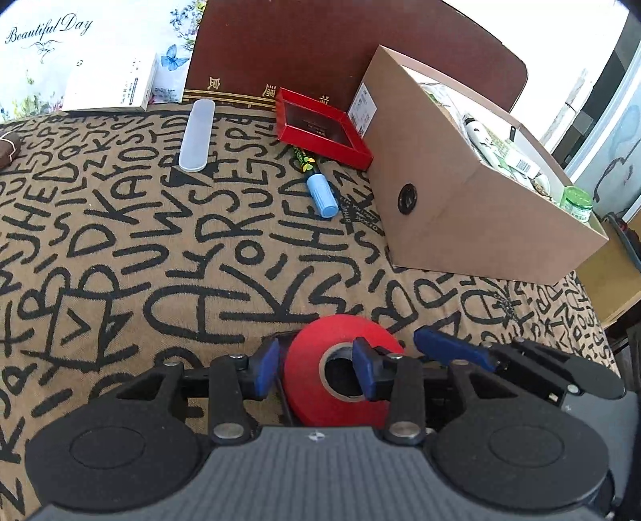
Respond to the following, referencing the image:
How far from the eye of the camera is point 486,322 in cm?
23.9

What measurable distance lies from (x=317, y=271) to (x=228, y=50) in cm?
29.6

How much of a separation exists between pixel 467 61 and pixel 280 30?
0.266 meters

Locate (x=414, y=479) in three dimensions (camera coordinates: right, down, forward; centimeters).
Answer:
(1.8, 3.9, 4.3)

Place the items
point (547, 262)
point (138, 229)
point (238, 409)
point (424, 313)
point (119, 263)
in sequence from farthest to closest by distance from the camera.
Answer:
point (547, 262) > point (424, 313) > point (138, 229) > point (119, 263) > point (238, 409)

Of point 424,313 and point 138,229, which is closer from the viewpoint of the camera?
point 138,229

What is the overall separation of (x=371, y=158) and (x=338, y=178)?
4.4 centimetres

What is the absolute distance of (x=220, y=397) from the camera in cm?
7.4

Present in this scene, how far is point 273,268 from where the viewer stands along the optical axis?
207mm

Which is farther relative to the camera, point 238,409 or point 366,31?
point 366,31

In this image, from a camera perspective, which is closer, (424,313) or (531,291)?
(424,313)

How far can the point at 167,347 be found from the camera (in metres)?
0.150

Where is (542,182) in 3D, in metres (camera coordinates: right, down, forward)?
(0.311, -0.123, 0.307)

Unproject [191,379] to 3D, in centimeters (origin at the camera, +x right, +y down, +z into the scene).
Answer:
(-4.2, 3.7, 9.1)

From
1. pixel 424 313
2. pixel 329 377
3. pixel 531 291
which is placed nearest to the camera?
pixel 329 377

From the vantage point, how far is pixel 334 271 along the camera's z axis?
222 millimetres

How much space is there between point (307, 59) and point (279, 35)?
0.162 ft

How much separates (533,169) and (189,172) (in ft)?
1.255

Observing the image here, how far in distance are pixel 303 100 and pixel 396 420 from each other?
0.384 metres

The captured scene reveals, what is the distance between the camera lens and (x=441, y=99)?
0.274 meters

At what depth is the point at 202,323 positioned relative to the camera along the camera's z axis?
16.7 cm

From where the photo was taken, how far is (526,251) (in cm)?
23.8

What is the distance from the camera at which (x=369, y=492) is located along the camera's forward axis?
0.136ft
